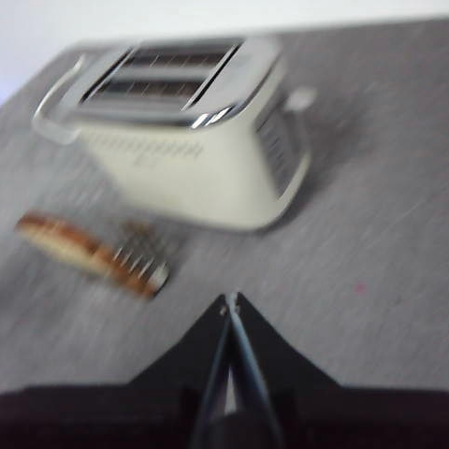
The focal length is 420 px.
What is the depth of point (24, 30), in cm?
119.0
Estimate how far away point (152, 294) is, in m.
0.490
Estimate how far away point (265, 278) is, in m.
0.459
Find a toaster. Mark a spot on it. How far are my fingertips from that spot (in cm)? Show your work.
Where the fingertips would meet: pixel (234, 324), depth ≈ 12.3 cm
Toaster: pixel (191, 122), depth ≈ 37.8 cm
Forward = object depth - fingertip depth = 37.8 - 12.3 = 25.5 cm
Right of the fingertips ≈ -3.7 cm
Down from the fingertips ≈ -12.0 cm
Distance = √(forward² + right² + down²) = √(25.5² + (-3.7)² + (-12.0)²) = 28.4 cm
